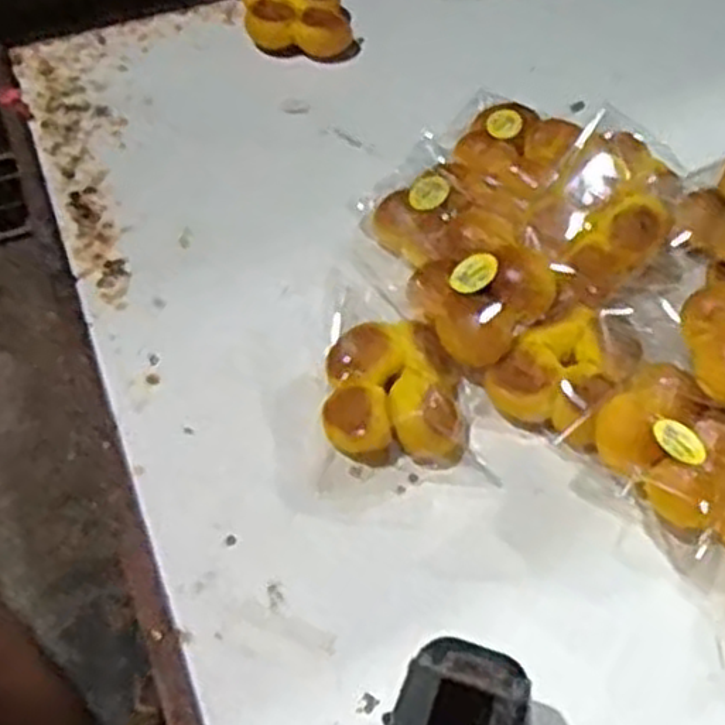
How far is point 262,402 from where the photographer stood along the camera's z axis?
0.775 m

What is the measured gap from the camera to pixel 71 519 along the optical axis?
101.2cm

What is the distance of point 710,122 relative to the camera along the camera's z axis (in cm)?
97.7

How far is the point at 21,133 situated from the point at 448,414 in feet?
1.673

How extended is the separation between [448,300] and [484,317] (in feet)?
0.108

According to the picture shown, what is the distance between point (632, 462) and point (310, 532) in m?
0.234

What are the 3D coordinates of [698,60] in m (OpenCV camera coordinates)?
(0.389, -0.350, 1.072)

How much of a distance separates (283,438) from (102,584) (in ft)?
1.078

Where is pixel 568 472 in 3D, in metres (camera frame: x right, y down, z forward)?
(0.154, 0.081, 0.724)

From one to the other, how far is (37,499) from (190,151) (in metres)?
0.386

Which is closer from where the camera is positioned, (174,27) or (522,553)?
(522,553)

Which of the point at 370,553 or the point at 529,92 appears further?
the point at 529,92

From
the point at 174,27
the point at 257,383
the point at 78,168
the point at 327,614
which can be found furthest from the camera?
the point at 174,27

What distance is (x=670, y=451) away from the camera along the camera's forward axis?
0.665 m

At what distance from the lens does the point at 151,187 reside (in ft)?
2.963

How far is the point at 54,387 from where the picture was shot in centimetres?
109.5

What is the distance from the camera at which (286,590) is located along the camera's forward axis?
694 millimetres

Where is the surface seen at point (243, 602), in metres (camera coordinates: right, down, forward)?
(-0.079, 0.161, 0.687)

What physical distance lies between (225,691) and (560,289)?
0.377 metres

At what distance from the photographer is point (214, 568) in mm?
697

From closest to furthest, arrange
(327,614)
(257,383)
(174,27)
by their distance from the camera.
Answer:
(327,614) < (257,383) < (174,27)

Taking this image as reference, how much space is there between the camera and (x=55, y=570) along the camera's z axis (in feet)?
3.246

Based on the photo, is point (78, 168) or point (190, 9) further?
point (190, 9)
